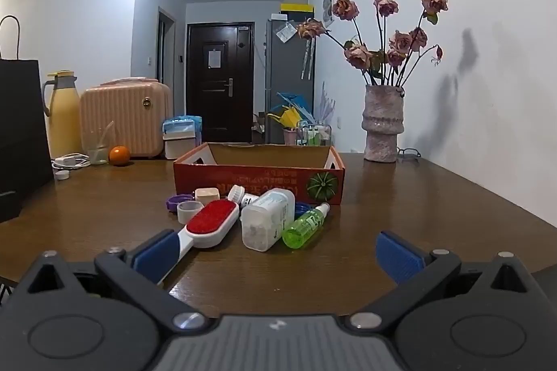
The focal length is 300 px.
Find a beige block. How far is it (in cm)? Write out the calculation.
Position in the image: (207, 193)
Edge pixels: (194, 197), (219, 195)
Size in pixels = √((219 − 194)² + (197 − 195)²) = 25 px
Actual size ≈ 4.4 cm
Depth = focal length × actual size / size in pixels = 300 × 4.4 / 25 = 52.8 cm
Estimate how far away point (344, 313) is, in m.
0.269
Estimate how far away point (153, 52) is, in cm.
343.8
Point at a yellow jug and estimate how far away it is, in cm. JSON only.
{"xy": [62, 116], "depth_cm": 81.4}
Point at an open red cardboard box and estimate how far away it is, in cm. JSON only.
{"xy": [258, 179], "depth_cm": 56.0}
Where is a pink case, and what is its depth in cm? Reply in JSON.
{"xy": [126, 114], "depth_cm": 83.4}
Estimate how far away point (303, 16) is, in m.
3.283
